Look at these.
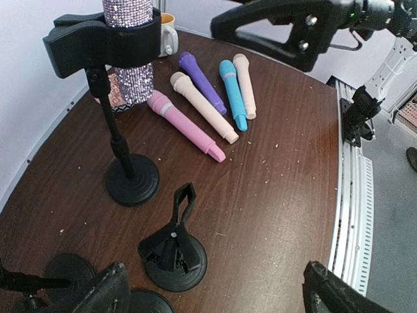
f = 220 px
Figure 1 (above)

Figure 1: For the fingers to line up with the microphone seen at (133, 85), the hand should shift 0.079 m left.
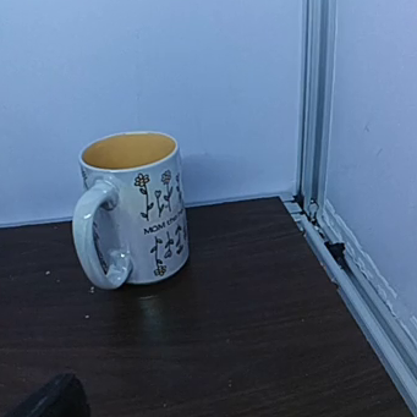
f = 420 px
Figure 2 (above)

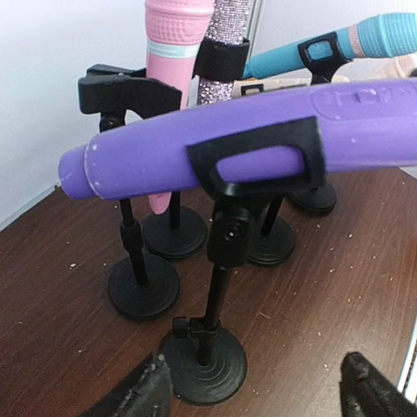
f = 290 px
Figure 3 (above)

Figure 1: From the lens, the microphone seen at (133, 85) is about 0.191 m away.
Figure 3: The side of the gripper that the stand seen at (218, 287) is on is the left.
